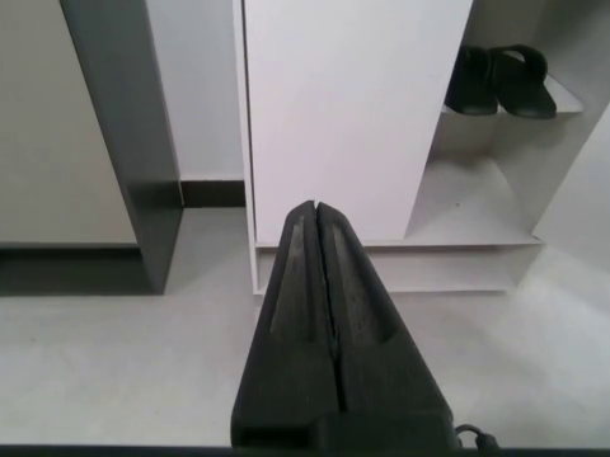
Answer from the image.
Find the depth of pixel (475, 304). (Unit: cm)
77.9 centimeters.
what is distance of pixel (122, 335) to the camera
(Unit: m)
0.692 meters.
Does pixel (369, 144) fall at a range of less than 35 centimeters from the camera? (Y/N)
N.
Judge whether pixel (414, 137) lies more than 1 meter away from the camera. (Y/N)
N.
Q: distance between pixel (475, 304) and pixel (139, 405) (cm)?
60.6 centimeters.
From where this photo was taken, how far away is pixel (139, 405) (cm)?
61.3 centimeters.
